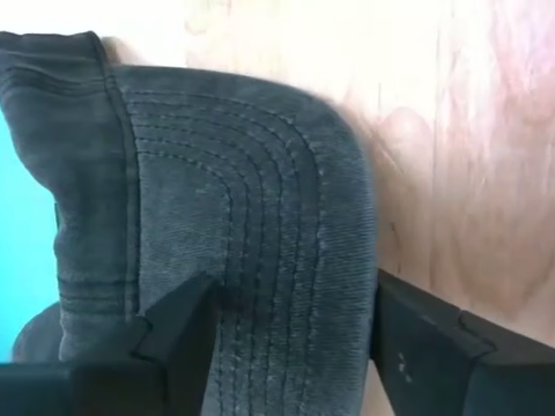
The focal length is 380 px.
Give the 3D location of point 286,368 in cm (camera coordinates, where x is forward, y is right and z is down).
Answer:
(9.9, 0.2, 4.2)

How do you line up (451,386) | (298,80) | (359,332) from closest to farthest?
(451,386) < (359,332) < (298,80)

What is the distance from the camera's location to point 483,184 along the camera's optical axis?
10.3 cm

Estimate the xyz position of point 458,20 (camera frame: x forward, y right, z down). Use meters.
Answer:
(0.096, 0.044, -0.046)

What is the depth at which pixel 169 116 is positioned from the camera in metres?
0.111

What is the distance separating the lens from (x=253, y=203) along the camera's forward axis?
0.332ft

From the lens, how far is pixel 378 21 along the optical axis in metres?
0.105

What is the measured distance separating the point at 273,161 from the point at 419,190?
0.141 ft

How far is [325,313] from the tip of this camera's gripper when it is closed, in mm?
18

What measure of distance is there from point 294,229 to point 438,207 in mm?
43

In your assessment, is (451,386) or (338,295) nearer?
(451,386)

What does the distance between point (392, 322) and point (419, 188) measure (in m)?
0.042

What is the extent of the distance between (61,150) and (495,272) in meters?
0.134

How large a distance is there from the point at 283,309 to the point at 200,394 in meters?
0.029

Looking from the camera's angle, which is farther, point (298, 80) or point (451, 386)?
point (298, 80)

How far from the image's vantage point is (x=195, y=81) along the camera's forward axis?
0.364ft

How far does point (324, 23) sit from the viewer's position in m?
0.114

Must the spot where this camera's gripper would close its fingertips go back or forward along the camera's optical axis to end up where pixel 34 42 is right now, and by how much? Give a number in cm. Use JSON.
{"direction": "forward", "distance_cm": 2.1}

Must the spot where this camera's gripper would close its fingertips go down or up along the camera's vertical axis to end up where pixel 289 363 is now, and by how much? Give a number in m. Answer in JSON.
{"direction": "down", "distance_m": 0.021}

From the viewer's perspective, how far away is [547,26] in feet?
0.290

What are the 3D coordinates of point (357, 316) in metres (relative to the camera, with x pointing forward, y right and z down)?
(0.095, 0.020, 0.027)

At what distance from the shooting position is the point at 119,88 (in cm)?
11.7

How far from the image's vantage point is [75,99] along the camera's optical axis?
0.119 metres

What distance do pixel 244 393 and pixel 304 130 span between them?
7.4 centimetres

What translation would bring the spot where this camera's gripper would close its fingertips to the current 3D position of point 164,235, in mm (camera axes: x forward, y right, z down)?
(0, -36, -12)

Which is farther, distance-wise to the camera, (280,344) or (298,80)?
(298,80)

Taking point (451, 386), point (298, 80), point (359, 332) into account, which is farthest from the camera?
point (298, 80)
